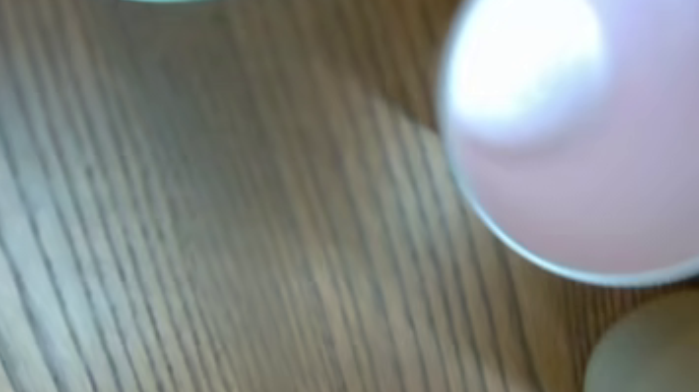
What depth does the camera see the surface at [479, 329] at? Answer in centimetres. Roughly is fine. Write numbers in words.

twenty-three centimetres

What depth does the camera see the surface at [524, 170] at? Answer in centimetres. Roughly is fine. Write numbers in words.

twenty centimetres

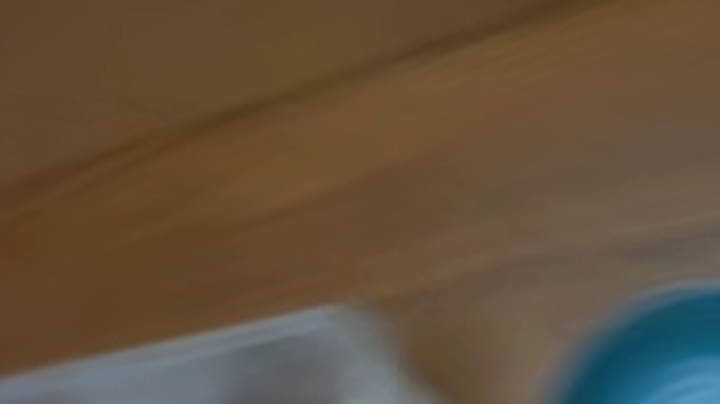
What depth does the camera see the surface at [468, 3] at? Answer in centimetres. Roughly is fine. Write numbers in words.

fifty-one centimetres

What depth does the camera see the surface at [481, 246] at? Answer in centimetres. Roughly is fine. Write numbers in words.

forty-six centimetres

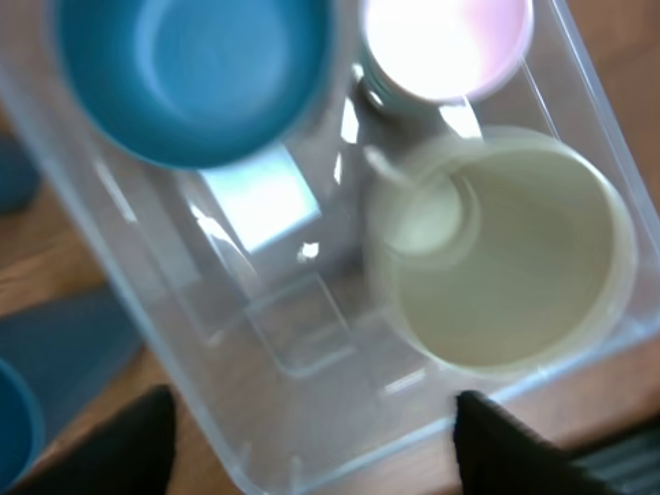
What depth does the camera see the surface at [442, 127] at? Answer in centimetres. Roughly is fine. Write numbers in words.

thirty-five centimetres

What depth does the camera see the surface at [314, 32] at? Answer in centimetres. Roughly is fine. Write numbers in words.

twenty-nine centimetres

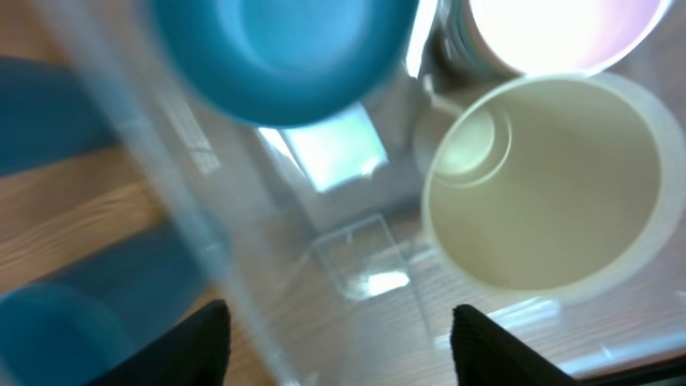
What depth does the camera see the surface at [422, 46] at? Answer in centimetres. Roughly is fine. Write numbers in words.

twenty-eight centimetres

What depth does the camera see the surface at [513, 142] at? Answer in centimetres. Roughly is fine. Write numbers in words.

twenty-nine centimetres

